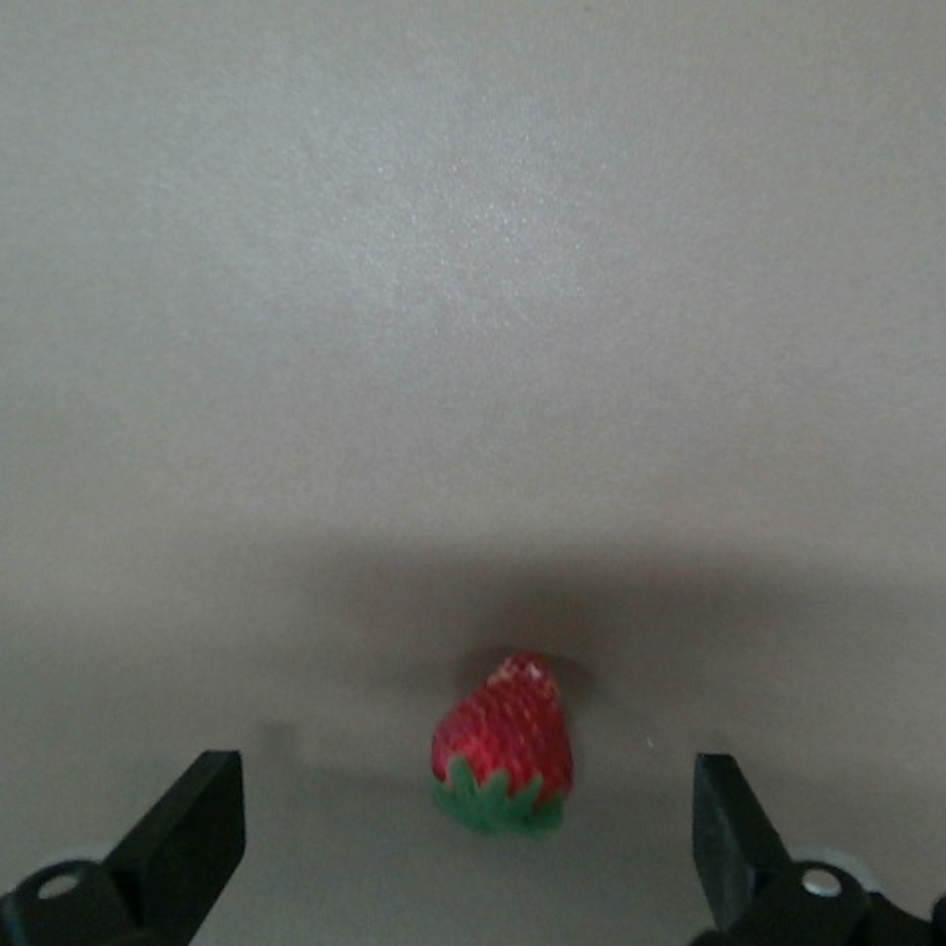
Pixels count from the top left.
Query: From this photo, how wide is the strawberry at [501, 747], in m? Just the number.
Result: 0.028
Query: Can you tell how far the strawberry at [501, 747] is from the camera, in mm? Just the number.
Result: 151
